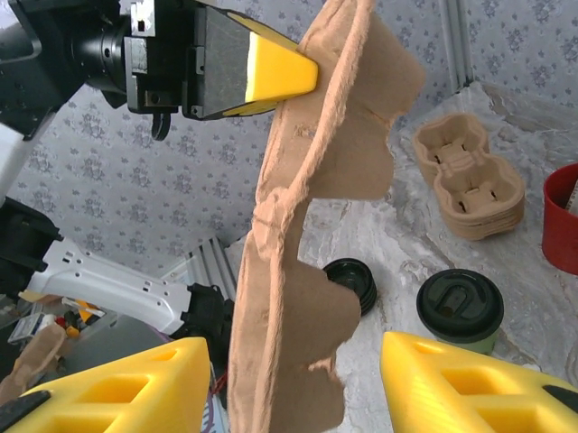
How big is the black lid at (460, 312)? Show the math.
True size ≈ 8.2 cm
Endpoints: (460, 270), (460, 342)
Size in pixels = 342 − 270 = 72 px
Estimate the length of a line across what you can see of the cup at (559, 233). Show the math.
True size ≈ 13.4 cm
Endpoints: (559, 169), (559, 268)
Size in pixels = 268 − 169 = 99 px
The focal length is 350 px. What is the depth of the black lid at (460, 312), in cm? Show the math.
Distance from the camera = focal length × true size ÷ size in pixels = 350 × 8.2 ÷ 72 = 39.9 cm
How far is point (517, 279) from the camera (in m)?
0.489
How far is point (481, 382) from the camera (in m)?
0.071
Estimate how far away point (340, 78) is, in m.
0.114
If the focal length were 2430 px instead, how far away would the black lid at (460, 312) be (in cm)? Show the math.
Distance from the camera = focal length × true size ÷ size in pixels = 2430 × 8.2 ÷ 72 = 276.8 cm
